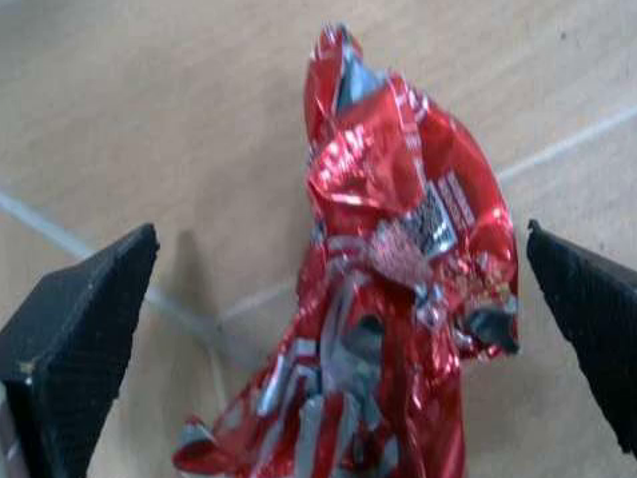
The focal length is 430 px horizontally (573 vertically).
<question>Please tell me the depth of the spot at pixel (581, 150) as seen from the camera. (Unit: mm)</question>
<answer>144mm</answer>
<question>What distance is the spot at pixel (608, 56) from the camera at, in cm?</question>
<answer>15cm</answer>
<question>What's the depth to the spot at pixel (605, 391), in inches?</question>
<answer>4in</answer>
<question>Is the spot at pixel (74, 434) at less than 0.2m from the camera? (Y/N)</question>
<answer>Y</answer>
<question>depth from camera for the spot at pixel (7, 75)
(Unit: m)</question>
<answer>0.18m</answer>
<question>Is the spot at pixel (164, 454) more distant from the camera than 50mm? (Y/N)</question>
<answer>Y</answer>
